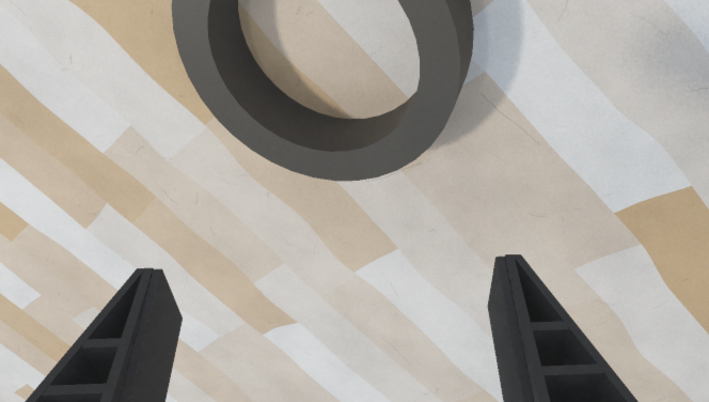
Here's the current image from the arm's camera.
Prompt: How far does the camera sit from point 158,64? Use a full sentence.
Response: From the lens, point 158,64 is about 11.1 in away.

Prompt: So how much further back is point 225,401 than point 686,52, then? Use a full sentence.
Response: Compared with point 686,52, point 225,401 is farther from the lens by 8.8 in.

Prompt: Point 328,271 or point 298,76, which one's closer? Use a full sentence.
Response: From the camera's viewpoint, the closer of point 298,76 and point 328,271 is point 298,76.

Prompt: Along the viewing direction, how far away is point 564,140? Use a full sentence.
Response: Along the camera's viewing axis, point 564,140 is 9.6 in out.

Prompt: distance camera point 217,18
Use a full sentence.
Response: From the viewpoint of this photo, point 217,18 is 9.4 in away.

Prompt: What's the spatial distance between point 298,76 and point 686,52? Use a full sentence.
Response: The 3D distance between point 298,76 and point 686,52 comes to 5.5 in.

